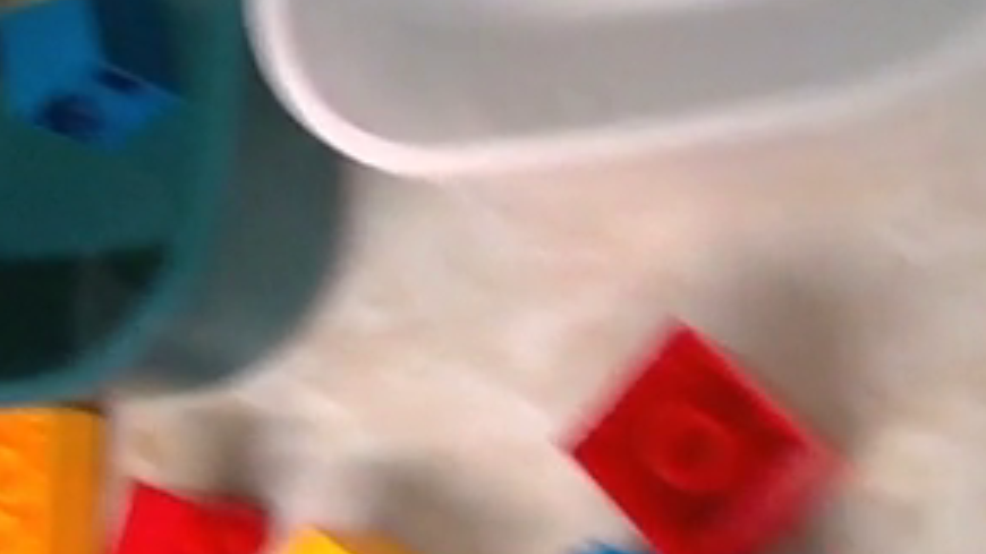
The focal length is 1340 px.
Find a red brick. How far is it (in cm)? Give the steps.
Location: (702, 453)
Edges: (640, 534), (766, 392)
Apparent size = √((766 − 640)² + (534 − 392)²) = 190 px
True size ≈ 3.3 cm
Distance from the camera = focal length × true size / apparent size = 1340 × 3.3 / 190 = 23.3 cm
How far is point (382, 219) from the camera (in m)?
0.326
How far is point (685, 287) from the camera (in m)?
0.283
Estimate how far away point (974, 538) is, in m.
0.241
